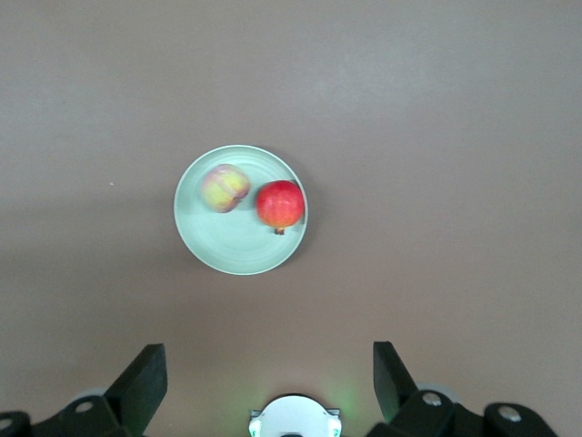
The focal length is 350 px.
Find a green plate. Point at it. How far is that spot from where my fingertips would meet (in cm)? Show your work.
Where the fingertips would meet: at (270, 348), depth ≈ 16.4 cm
Green plate: at (231, 241), depth ≈ 62.7 cm
Ahead = object depth - fingertip depth = 62.7 - 16.4 = 46.3 cm
Right of the fingertips ≈ -9.9 cm
Down from the fingertips ≈ -2.1 cm
Distance = √(ahead² + right² + down²) = √(46.3² + (-9.9)² + (-2.1)²) = 47.4 cm
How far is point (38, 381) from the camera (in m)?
0.724
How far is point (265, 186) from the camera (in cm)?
56.4
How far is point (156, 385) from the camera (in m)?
0.139
